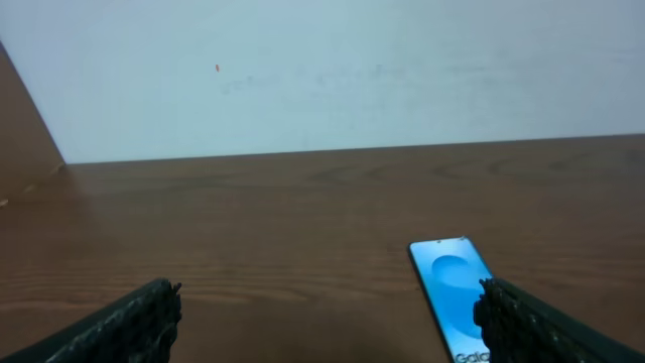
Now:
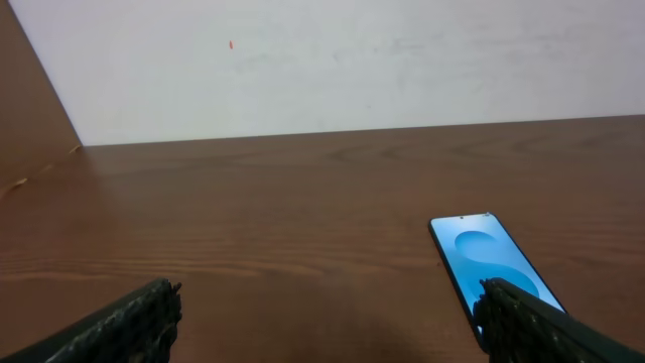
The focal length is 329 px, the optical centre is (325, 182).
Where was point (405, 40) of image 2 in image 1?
[386, 66]
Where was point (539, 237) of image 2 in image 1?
[510, 260]
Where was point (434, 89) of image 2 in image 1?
[415, 111]
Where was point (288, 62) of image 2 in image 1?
[274, 84]
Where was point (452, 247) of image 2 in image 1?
[429, 272]
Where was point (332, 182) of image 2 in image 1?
[316, 204]
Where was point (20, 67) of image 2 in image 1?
[2, 86]
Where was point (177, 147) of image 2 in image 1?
[163, 166]
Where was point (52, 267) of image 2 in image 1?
[38, 296]
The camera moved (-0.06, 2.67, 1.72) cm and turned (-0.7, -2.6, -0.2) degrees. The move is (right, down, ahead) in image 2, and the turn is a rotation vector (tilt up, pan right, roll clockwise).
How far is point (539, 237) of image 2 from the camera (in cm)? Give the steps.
Match in image 1: (510, 260)
Lens distortion: small
With the camera's turn undone = (510, 260) rotated by (0.7, 2.6, 0.2) degrees = (529, 259)
Shift in y = 259 - 237 = 22 px
Pixels from centre = 259 - 182 = 77 px
Depth = (focal length * move down - pixels from centre * move ahead) / shift = (329 * 2.67 - 77 * 1.72) / 22 = (878.43 - 132.44) / 22 = 745.99 / 22 = 33.9 cm
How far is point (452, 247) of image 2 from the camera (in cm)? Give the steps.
Match in image 1: (429, 272)
Lens distortion: small
With the camera's turn undone = (429, 272) rotated by (0.7, 2.6, 0.2) degrees = (445, 269)
Shift in y = 269 - 247 = 22 px
Pixels from centre = 269 - 182 = 87 px
Depth = (focal length * move down - pixels from centre * move ahead) / shift = (329 * 2.67 - 87 * 1.72) / 22 = (878.43 - 149.64) / 22 = 728.79 / 22 = 33.1 cm
